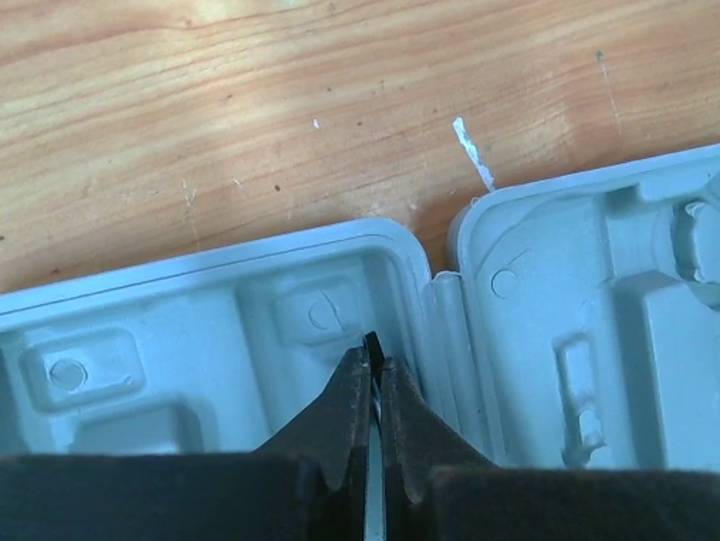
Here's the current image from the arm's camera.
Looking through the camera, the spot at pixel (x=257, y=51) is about 5.1 inches away.
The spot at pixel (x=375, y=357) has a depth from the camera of 5.5 inches.
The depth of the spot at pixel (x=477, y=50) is 5.4 inches.
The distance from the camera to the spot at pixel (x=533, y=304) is 5.8 inches.
